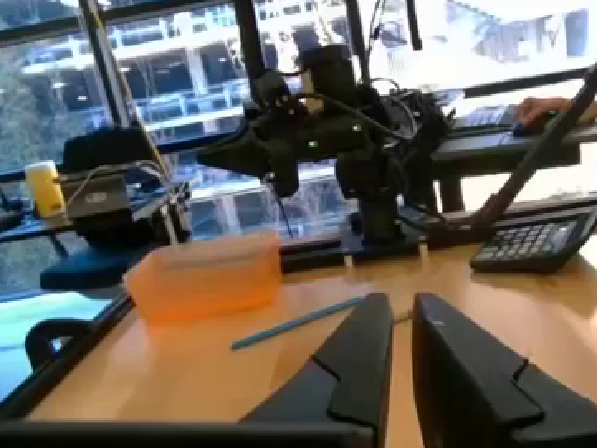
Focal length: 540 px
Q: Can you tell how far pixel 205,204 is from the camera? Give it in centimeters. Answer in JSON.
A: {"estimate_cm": 345}
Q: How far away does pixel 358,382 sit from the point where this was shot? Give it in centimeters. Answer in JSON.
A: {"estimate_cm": 7}
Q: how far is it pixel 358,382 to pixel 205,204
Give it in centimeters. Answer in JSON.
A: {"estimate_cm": 343}
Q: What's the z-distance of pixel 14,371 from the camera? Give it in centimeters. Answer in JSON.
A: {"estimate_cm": 293}
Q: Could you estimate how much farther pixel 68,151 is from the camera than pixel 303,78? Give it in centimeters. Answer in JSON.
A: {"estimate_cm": 197}
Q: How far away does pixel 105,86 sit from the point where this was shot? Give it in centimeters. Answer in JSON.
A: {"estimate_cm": 349}
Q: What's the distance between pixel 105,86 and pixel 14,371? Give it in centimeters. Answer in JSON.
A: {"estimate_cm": 174}
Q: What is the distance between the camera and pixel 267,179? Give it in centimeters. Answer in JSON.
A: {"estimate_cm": 64}
